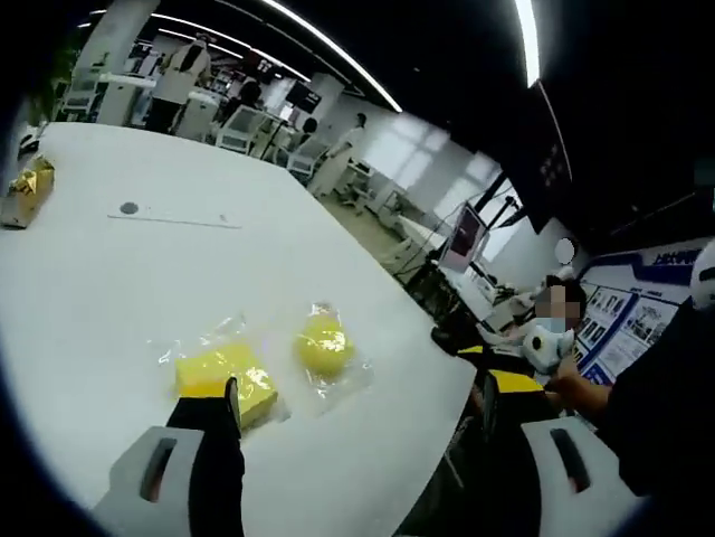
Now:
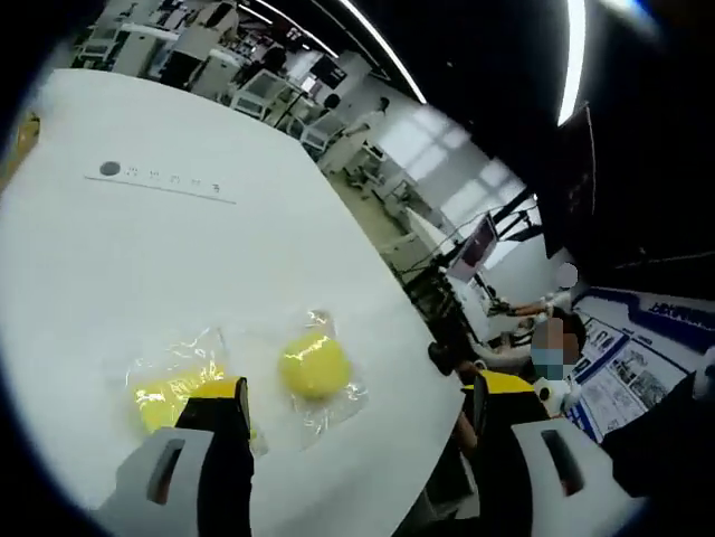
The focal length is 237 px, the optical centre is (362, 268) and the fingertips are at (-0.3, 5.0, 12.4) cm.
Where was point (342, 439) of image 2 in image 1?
[356, 407]
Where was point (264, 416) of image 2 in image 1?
[283, 387]
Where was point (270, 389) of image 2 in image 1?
[286, 366]
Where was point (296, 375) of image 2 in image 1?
[308, 354]
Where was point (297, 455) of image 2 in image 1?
[316, 420]
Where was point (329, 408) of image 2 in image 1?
[340, 381]
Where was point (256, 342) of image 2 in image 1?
[271, 330]
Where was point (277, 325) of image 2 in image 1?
[287, 317]
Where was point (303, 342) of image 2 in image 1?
[311, 327]
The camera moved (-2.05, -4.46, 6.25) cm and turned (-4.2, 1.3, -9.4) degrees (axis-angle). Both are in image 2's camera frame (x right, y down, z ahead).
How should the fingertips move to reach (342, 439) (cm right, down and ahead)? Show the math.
Same point in image 1: (356, 407)
Lens distortion: too large to triangulate
Depth ≈ 23.4 cm
Right of the camera ≈ -2.4 cm
Down from the camera ≈ 20.8 cm
From the fingertips = (right, down, depth) - fingertips = (-2.4, 20.8, 23.4) - (-0.3, 5.0, 12.4) = (-2.1, 15.8, 11.0) cm
Would closing now pinch that exact spot? no
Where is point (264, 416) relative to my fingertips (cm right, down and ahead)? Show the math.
Same point in image 1: (283, 387)
Lens distortion: too large to triangulate
Depth ≈ 19.1 cm
Right of the camera ≈ -9.9 cm
Down from the camera ≈ 15.0 cm
From the fingertips = (right, down, depth) - fingertips = (-9.9, 15.0, 19.1) - (-0.3, 5.0, 12.4) = (-9.6, 10.0, 6.7) cm
Would closing now pinch that exact spot? no
